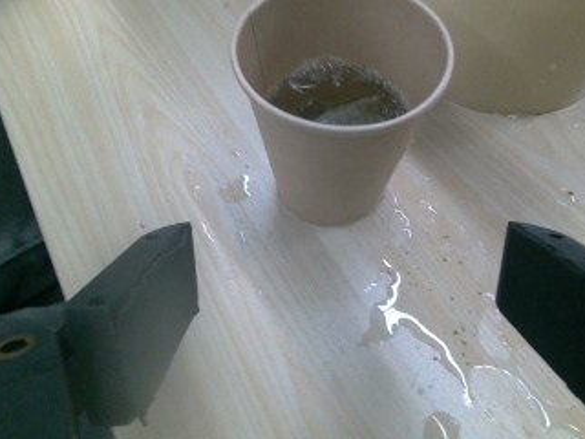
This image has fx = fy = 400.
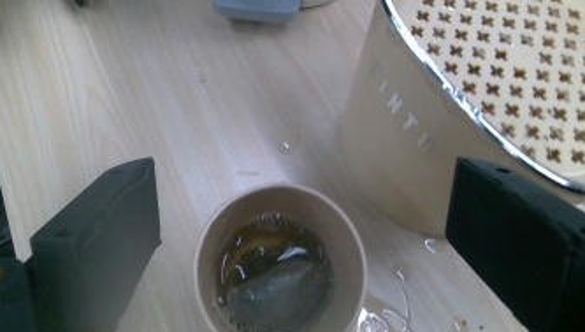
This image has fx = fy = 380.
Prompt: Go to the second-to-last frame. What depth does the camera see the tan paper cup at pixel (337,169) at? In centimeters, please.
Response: 14

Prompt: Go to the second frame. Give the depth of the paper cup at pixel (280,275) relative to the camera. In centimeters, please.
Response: 19

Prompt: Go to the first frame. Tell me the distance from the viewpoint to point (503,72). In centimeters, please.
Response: 19

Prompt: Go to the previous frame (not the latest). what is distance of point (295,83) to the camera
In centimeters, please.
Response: 17

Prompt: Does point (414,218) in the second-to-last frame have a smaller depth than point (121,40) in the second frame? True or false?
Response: true

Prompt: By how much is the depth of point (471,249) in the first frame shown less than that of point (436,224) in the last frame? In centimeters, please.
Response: 5

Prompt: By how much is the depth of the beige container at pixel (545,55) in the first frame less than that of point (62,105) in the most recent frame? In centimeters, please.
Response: 8

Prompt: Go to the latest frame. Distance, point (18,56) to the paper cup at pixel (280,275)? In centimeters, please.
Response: 26

